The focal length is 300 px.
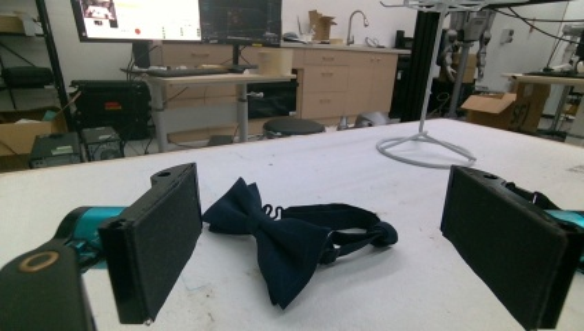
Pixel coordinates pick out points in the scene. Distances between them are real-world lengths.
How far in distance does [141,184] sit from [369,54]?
3318 millimetres

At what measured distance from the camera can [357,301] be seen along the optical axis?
0.571 ft

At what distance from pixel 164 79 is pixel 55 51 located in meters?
1.771

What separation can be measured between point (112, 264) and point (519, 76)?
7.332 feet

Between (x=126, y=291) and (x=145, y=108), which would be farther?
(x=145, y=108)

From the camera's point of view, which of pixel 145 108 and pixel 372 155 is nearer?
pixel 372 155

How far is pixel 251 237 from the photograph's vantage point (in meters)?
0.228

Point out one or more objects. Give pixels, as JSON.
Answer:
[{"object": "bow tie", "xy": [288, 242]}]

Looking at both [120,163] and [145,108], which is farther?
[145,108]

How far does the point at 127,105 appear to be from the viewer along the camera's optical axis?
2.408 meters

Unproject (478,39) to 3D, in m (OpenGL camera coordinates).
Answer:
(1.955, 1.321, -3.111)

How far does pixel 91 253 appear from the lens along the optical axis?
0.226 ft

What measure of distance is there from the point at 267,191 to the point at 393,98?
11.936 feet

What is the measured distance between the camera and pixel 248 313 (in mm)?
163

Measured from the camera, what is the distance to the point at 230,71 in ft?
5.602

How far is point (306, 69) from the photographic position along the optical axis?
2919 millimetres

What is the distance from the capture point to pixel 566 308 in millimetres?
176

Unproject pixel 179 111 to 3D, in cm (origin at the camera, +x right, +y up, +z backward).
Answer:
(-67.2, 32.4, -178.3)
